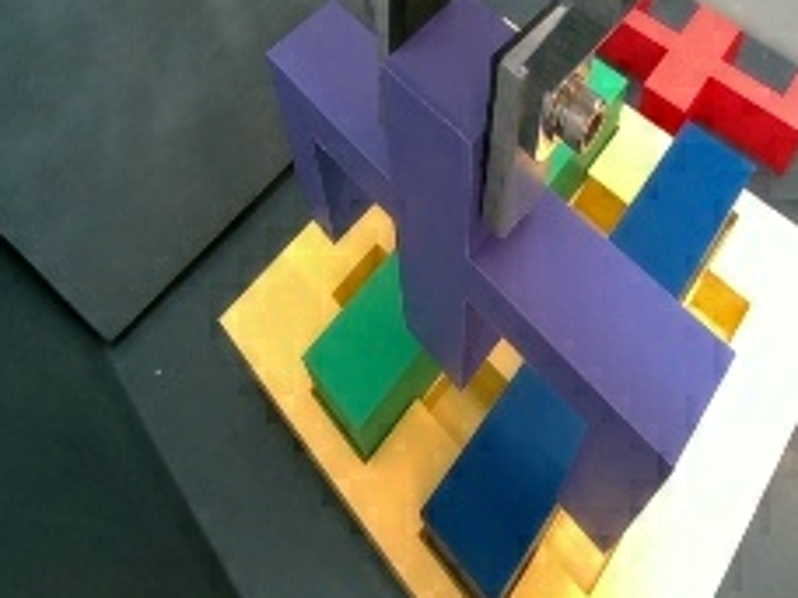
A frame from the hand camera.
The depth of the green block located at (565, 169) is 11 inches.
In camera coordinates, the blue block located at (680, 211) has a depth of 10 inches.
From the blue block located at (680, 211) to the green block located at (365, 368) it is 6 inches.
